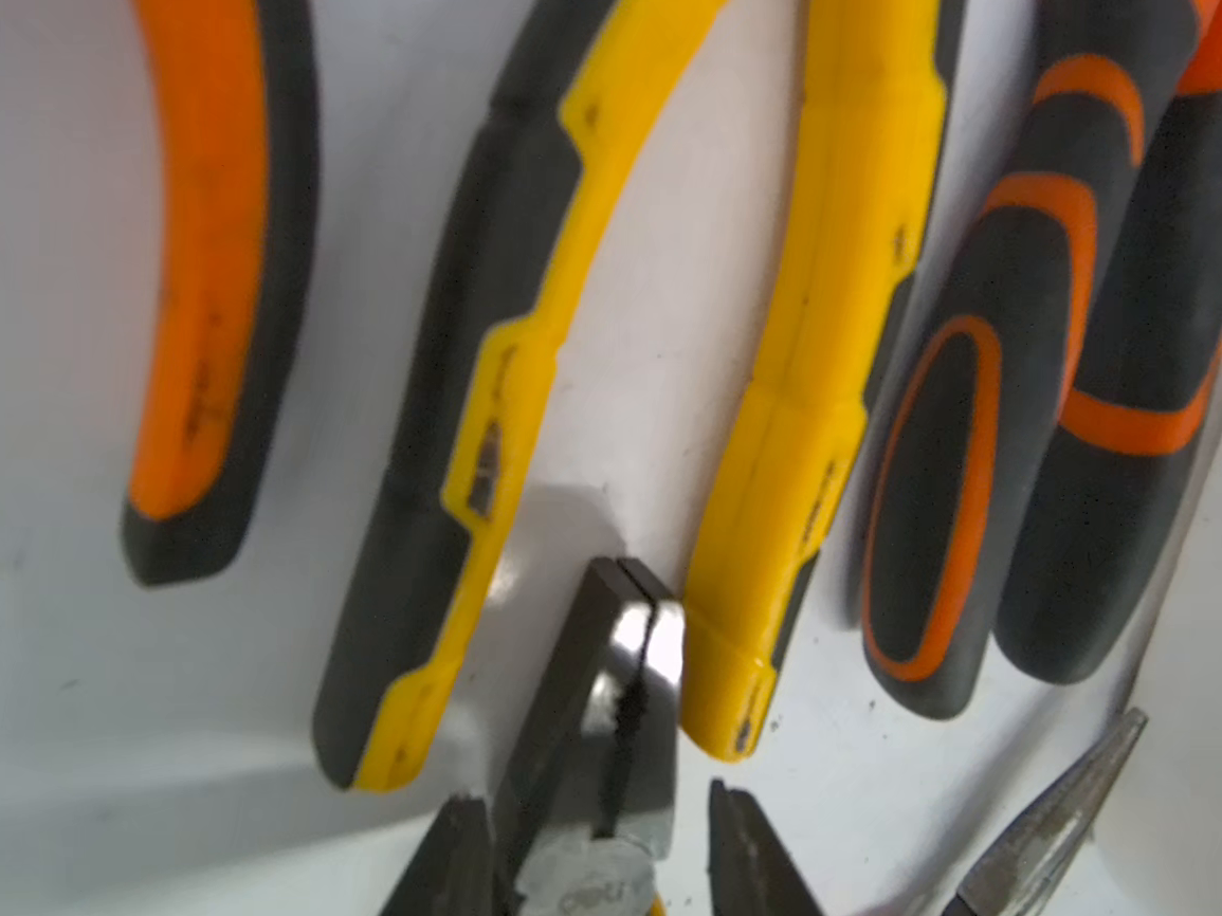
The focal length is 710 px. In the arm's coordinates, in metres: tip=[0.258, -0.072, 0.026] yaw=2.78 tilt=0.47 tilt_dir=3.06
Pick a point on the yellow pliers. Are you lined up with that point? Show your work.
Yellow pliers: at (591, 892)
Going straight down, the gripper lands at: (583, 821)
Offset right in the picture ≈ -0.001 m
Offset up in the picture ≈ -0.006 m
Picture right, in the arm's axes = (cos(yaw), sin(yaw)) = (cos(2.78), sin(2.78)) = (-0.935, 0.354)
Picture up, in the arm's axes = (-sin(yaw), cos(yaw)) = (-0.354, -0.935)
Move = offset right · picture right + offset up · picture up = -0.001 · (-0.935, 0.354) + (-0.006) · (-0.354, -0.935) = (0.003, 0.005) m
New position = tip + move = (0.258, -0.072) + (0.003, 0.005) = (0.261, -0.067) m
Length of the move = √(0.003² + 0.005²) = 0.006 m
Lined up (within 0.02 m)? 0.006 < 0.02, so yes
